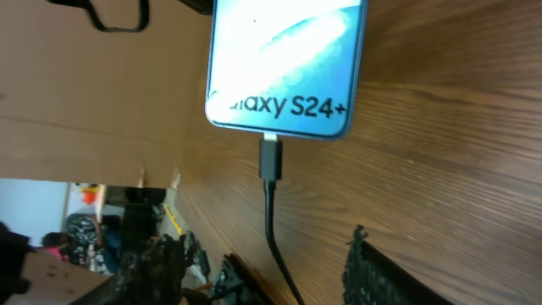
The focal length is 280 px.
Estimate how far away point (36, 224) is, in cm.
275.2
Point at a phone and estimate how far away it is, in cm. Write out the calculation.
Location: (284, 58)
Endpoints: (210, 57), (358, 71)
Span in the image = √((358 - 210)² + (71 - 57)²) = 149 px
Actual span ≈ 7.2 cm
Depth = focal length × actual span / span in the image = 280 × 7.2 / 149 = 13.5 cm
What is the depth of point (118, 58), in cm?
71.7
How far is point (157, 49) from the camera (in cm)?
76.5
